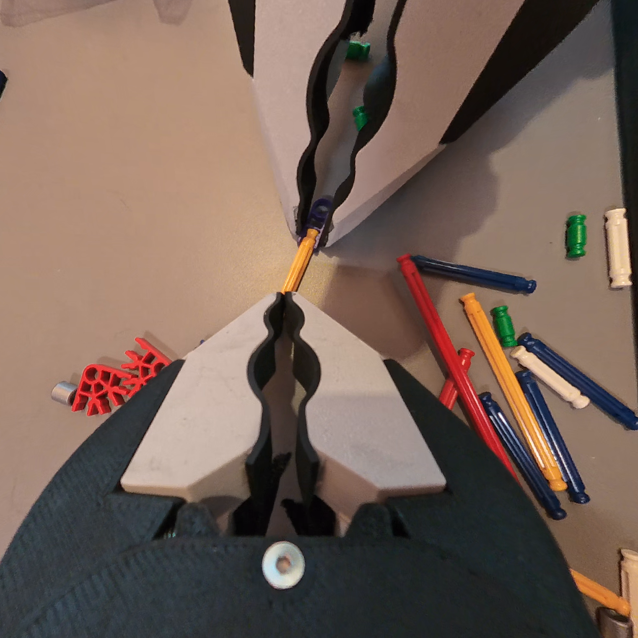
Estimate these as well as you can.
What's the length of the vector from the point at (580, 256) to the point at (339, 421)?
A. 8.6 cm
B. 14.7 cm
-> B
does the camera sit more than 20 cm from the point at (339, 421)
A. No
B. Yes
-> A
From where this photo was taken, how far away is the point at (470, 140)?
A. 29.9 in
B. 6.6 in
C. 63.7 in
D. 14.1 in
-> B
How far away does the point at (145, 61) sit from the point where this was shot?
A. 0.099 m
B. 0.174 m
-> B
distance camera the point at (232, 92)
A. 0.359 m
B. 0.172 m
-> B
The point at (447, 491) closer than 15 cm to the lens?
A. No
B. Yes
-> B
